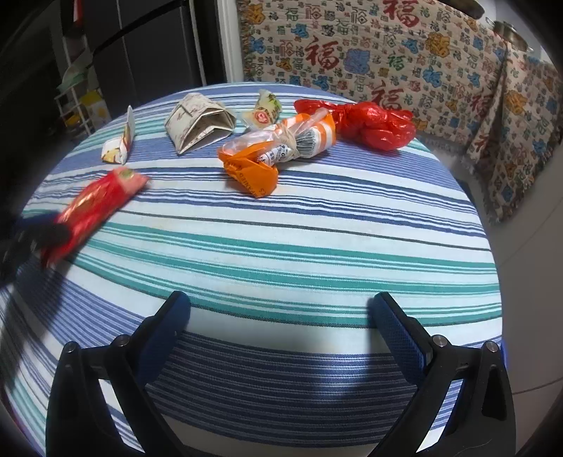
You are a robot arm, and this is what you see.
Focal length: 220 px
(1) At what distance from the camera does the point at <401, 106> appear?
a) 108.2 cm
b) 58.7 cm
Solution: b)
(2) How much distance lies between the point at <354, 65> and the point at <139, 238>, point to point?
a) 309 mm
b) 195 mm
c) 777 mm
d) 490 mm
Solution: c)
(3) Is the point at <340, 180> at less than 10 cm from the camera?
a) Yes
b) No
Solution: b)
